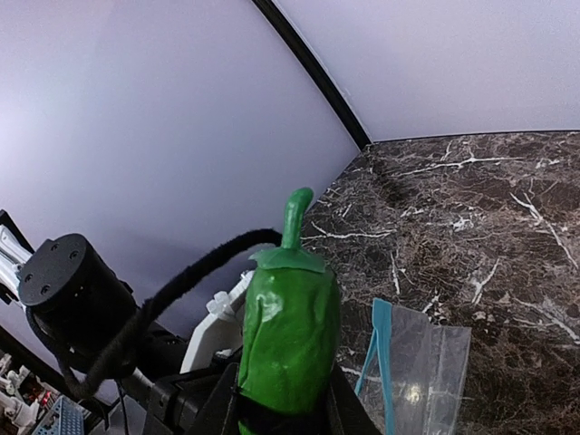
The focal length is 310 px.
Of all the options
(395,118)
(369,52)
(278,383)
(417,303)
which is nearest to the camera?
(278,383)

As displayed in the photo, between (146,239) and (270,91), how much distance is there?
461mm

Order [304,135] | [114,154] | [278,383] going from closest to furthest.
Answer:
[278,383] → [114,154] → [304,135]

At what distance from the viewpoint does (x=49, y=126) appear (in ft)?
1.628

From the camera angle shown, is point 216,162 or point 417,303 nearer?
point 417,303

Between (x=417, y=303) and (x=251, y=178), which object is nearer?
(x=417, y=303)

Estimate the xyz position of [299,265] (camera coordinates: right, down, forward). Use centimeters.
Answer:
(0.4, 1.1, 7.5)

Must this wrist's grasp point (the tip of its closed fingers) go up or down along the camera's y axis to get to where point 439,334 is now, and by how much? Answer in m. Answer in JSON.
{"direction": "down", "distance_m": 0.081}

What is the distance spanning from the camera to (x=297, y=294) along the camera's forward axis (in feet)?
0.234

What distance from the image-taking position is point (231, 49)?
670 millimetres

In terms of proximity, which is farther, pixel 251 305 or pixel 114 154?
pixel 114 154

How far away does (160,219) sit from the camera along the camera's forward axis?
2.088 feet

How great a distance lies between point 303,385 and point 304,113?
2.565 feet

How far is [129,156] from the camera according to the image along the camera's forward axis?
23.23 inches

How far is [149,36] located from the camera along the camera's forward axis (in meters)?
0.572

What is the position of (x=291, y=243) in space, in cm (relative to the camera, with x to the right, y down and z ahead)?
(0.3, 0.7, 8.2)

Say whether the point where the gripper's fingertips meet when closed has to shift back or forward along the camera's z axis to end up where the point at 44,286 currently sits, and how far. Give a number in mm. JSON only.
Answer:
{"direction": "forward", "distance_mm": 41}

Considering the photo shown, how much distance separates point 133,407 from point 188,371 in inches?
22.93

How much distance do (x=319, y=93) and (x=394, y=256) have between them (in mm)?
534

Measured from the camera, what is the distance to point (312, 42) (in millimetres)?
721

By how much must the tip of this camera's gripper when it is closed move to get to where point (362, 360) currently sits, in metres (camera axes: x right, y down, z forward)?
(0.101, 0.126, 0.259)

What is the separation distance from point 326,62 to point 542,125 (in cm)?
54.4

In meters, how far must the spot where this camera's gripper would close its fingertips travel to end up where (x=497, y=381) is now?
0.270

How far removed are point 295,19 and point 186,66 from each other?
312mm

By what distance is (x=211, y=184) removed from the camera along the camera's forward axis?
68.5 centimetres

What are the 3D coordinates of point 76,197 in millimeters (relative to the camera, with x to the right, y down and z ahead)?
(-422, -43, 543)

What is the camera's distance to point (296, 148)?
782 millimetres
